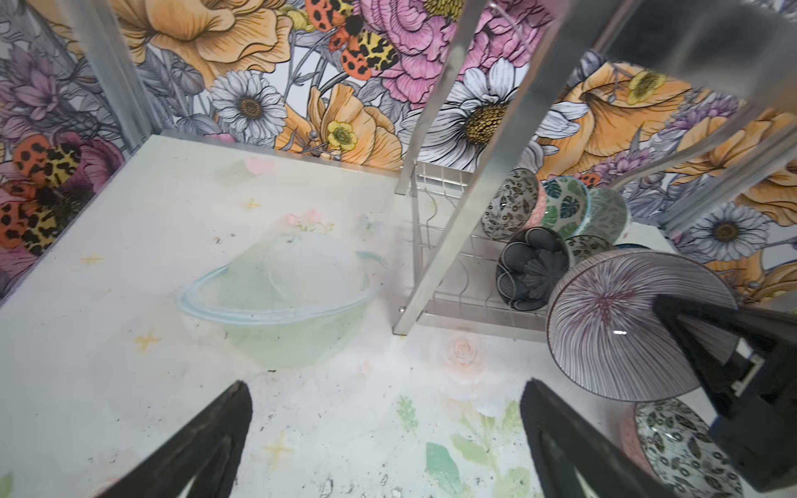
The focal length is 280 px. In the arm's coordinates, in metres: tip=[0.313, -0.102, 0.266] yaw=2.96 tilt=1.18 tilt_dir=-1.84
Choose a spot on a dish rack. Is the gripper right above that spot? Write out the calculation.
Dish rack: pixel (668, 30)
Spot straight below the gripper: (331, 465)
Offset right in the image ~ 0.111 m
Offset up in the image ~ 0.125 m
Image right, in the arm's axes = (cos(yaw), sin(yaw)) = (cos(2.96), sin(2.96)) = (-0.984, 0.181)
Image up, in the arm's axes = (-sin(yaw), cos(yaw)) = (-0.181, -0.984)
Move = offset right * image right + offset up * image up = 0.111 * (-0.984, 0.181) + 0.125 * (-0.181, -0.984) = (-0.132, -0.103) m
Goal = tip + move = (0.313, -0.102) + (-0.132, -0.103) = (0.181, -0.205) m
Length of the move = sqrt((-0.132)**2 + (-0.103)**2) = 0.167 m
Lined up (within 0.02 m)? 0.167 >= 0.02, so no
